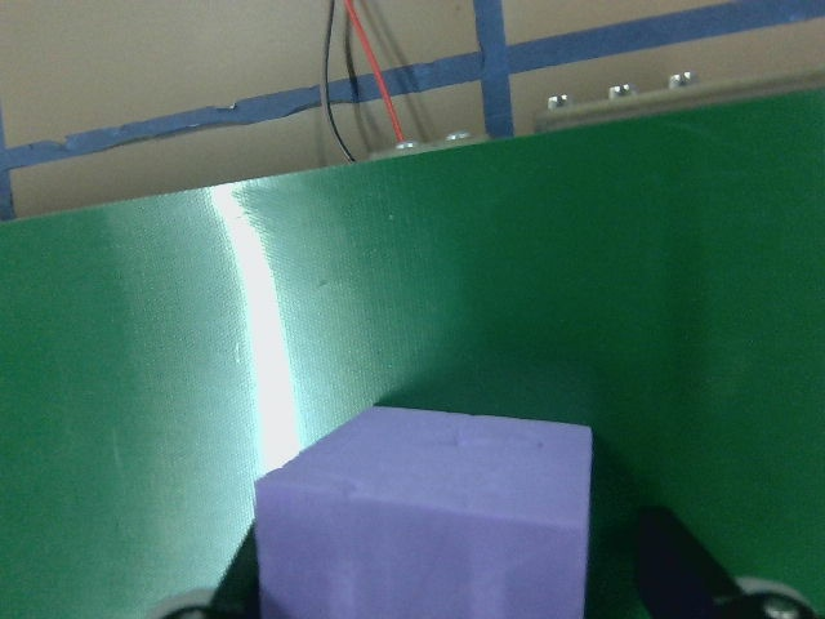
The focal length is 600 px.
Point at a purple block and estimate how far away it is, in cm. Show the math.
Location: (417, 515)
Opposite edges: (257, 513), (588, 513)
Span in pixels = 588 - 257 = 331 px
True span ≈ 6.2 cm
Depth = focal length * true span / span in pixels = 600 * 6.2 / 331 = 11.2 cm
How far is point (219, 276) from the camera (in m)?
0.175
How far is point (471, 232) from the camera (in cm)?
15.2
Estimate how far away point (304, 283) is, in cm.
16.7
